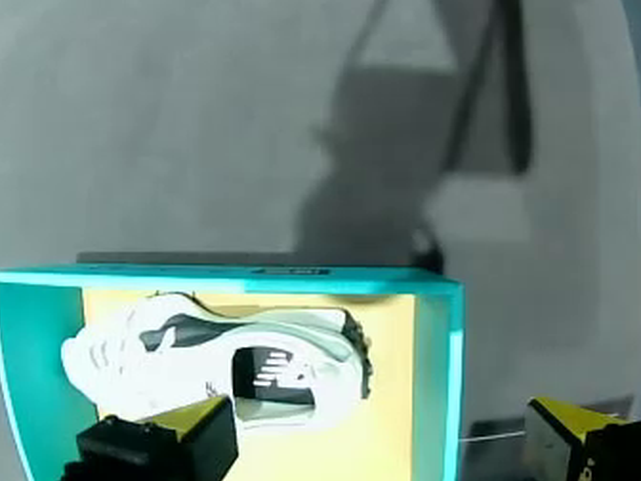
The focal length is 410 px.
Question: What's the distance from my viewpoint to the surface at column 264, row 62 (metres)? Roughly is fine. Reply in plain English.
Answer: The camera is separated from the surface at column 264, row 62 by 0.38 metres.

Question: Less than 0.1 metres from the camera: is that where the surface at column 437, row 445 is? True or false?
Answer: False

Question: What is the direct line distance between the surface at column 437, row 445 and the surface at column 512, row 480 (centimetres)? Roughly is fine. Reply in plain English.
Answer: The direct distance between the surface at column 437, row 445 and the surface at column 512, row 480 works out to 20 centimetres.

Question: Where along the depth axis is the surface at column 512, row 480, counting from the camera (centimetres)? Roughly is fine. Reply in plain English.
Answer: The distance between the lens and the surface at column 512, row 480 is 36 centimetres.

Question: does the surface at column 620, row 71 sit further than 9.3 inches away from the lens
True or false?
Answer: True

